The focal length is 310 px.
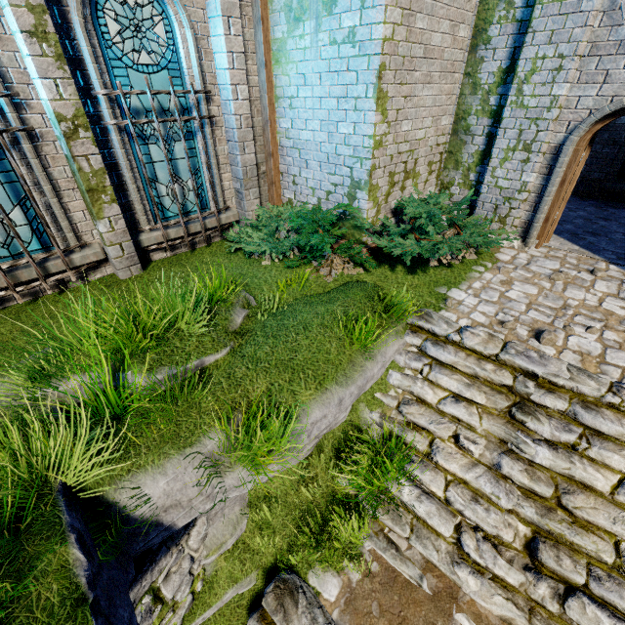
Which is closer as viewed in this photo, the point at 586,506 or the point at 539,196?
the point at 586,506

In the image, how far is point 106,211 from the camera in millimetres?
5422

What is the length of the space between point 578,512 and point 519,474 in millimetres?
661

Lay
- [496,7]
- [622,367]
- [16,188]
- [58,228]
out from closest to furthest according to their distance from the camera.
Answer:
[622,367] < [16,188] < [58,228] < [496,7]

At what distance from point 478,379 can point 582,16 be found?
619 centimetres

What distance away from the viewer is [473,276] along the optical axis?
252 inches

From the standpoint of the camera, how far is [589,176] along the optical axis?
998 cm

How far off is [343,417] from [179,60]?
6905mm

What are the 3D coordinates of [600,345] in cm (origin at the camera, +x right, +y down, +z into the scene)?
(443, 50, 481)

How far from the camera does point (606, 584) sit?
11.4ft

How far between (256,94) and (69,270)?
5.24 m

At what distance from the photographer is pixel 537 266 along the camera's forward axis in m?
6.47

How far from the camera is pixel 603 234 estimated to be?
7.66m

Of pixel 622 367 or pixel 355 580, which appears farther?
pixel 622 367

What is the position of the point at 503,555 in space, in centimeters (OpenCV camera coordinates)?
(238, 303, 390)

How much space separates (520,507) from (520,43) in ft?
26.0

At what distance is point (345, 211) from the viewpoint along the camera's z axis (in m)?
6.80

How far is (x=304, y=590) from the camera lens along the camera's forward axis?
4047mm

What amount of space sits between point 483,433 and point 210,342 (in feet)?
13.8

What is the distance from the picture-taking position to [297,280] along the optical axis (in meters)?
6.37

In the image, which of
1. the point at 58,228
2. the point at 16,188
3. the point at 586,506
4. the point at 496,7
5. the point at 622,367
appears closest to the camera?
the point at 586,506

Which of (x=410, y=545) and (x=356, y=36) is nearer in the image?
(x=410, y=545)

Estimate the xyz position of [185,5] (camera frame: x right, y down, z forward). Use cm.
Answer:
(-219, -527, 536)
